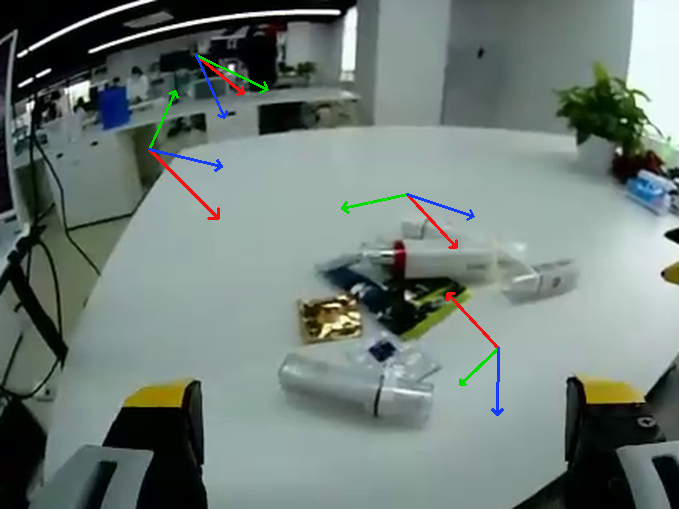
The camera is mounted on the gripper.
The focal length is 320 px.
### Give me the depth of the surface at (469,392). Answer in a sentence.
The camera is 24.3 cm from the surface at (469,392).

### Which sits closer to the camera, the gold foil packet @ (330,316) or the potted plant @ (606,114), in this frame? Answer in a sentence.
The gold foil packet is the nearer one.

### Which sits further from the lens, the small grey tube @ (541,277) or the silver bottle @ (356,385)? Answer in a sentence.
The small grey tube is more distant.

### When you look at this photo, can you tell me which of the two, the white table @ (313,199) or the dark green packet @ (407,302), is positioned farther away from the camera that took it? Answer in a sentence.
The farther one is the white table.

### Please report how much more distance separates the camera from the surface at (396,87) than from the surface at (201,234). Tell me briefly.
Looks like 209.1 cm.

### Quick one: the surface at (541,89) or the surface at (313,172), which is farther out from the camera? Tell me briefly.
The surface at (541,89), I'd say.

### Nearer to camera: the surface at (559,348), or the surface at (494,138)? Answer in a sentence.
The surface at (559,348) is the nearer one.

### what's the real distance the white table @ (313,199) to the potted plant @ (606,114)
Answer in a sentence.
I get 92.0 cm.

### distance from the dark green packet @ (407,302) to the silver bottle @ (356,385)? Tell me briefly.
Best guess: 13.5 cm.

